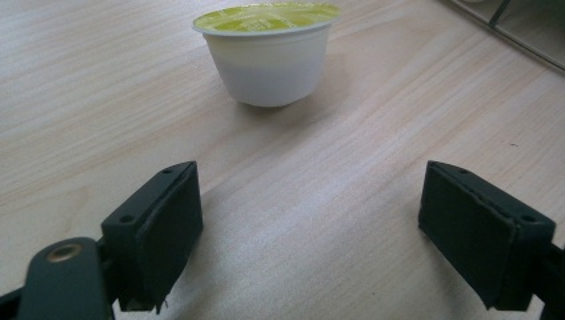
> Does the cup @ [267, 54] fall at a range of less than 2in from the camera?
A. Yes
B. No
B
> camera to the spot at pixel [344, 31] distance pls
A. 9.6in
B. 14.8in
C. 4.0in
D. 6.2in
D
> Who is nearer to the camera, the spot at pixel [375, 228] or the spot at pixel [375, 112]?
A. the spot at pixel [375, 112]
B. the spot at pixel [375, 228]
B
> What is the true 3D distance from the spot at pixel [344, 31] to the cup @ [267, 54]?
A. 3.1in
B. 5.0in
A
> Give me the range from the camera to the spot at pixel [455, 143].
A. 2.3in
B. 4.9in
B
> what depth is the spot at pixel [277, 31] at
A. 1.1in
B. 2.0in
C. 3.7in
C
